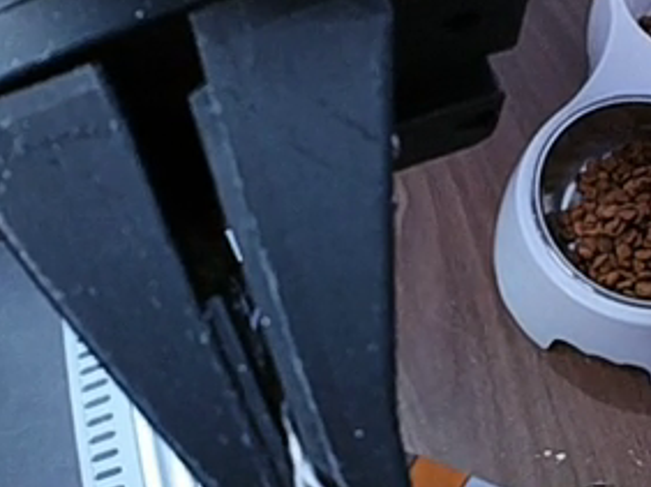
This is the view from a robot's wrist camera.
The depth of pixel (x=54, y=10) is 3 inches.
Seen from the camera, pixel (x=61, y=268) lies at a depth of 3 inches.
In the real scene, pixel (x=555, y=474) and pixel (x=54, y=10) are separated by 13 inches, point to point.
